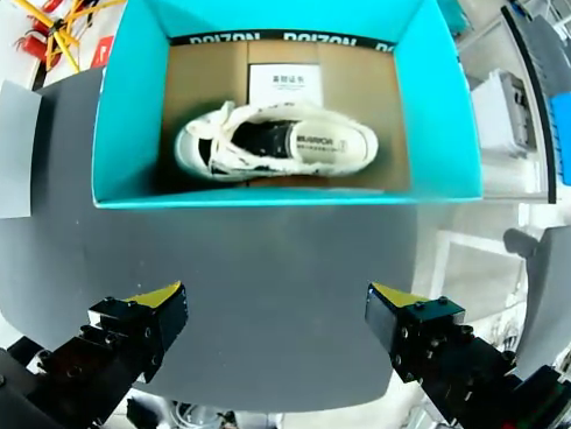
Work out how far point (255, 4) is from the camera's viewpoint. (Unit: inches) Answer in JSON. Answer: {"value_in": 9.5}
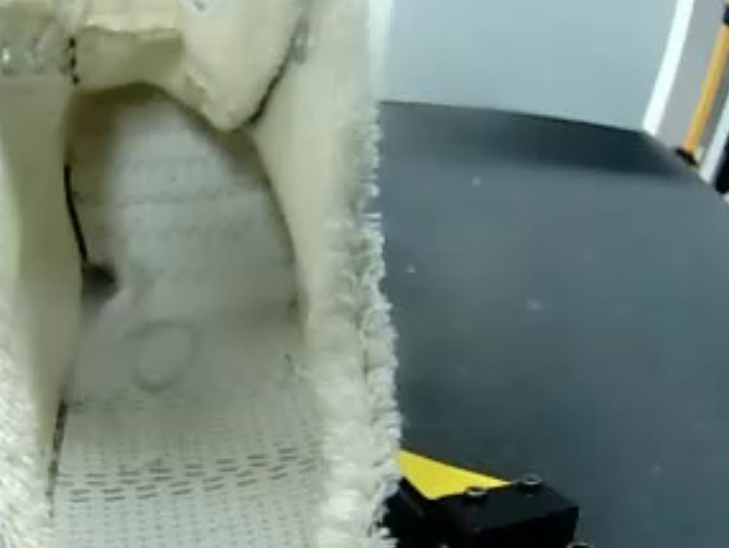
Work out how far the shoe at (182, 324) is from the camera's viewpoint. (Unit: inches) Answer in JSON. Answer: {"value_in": 5.6}
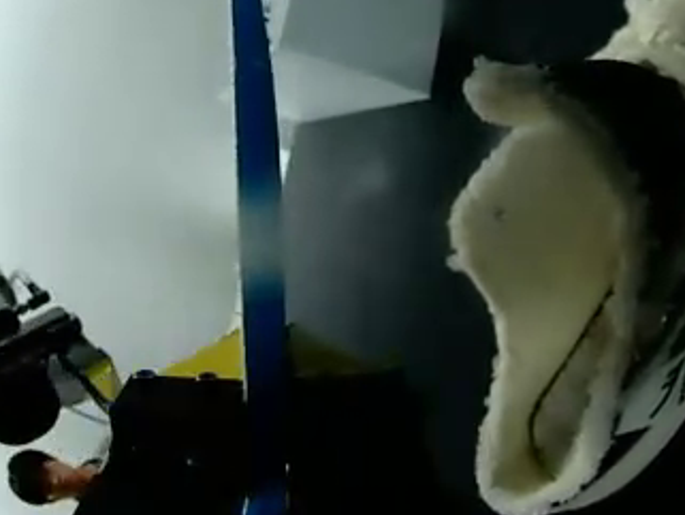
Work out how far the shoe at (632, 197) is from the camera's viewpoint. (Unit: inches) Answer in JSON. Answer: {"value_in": 3.1}
